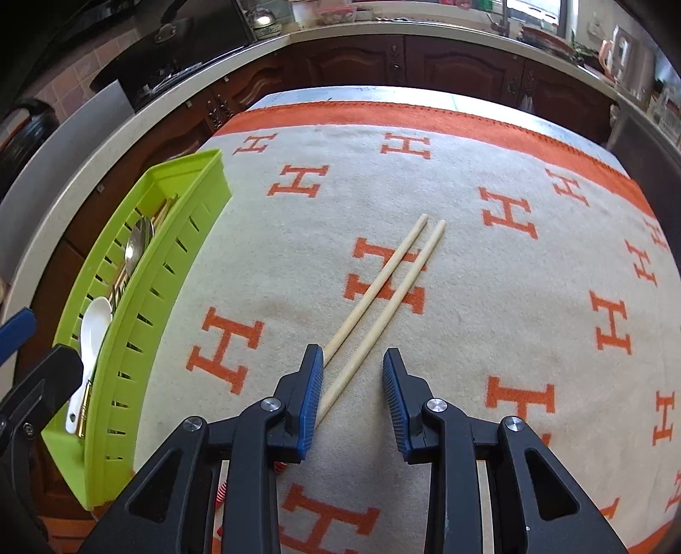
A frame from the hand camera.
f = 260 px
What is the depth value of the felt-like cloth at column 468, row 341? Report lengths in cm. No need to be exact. About 13 centimeters.
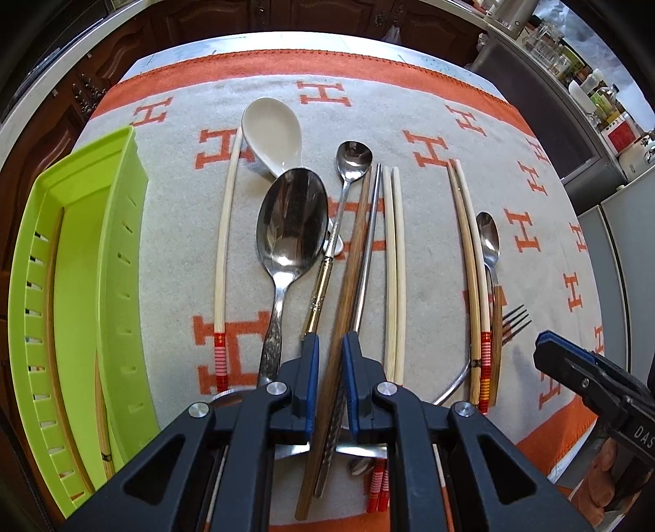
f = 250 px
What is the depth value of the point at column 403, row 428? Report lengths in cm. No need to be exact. About 6 centimeters.
